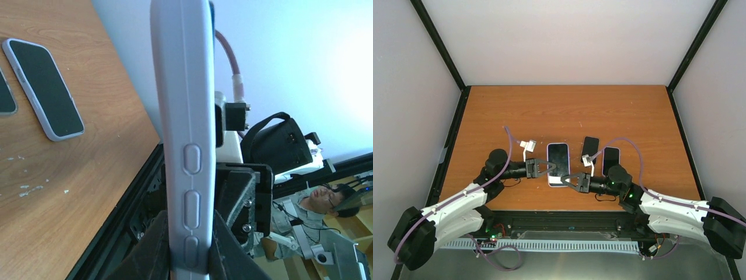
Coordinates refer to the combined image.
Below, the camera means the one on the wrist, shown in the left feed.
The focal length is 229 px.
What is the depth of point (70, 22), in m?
0.48
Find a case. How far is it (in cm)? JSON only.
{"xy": [182, 87], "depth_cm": 4.6}
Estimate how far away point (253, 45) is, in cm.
65.0
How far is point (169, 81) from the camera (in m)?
0.05
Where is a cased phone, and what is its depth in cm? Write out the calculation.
Location: (44, 87)
Edges: (21, 40), (70, 137)
Size in pixels = √((70 − 21)² + (137 − 40)²) = 109 px
True size ≈ 15.3 cm
Distance = focal length × true size ÷ size in pixels = 229 × 15.3 ÷ 109 = 32.1 cm
